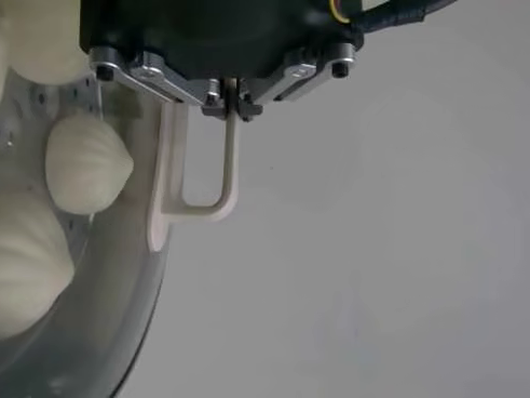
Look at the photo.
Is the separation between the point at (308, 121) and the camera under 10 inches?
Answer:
no
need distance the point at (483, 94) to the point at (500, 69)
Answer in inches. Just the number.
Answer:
2.0
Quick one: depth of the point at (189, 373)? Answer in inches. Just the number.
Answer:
18.9
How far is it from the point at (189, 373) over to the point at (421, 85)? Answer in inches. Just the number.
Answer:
21.3
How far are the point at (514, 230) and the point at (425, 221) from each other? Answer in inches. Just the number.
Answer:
5.0
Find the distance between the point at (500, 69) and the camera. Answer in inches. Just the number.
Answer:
21.9
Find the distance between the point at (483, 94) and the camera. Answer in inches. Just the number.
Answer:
21.6
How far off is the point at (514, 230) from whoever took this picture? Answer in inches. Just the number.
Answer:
20.4
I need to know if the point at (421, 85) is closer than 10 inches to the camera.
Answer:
no
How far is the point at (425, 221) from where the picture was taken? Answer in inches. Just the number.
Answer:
20.4
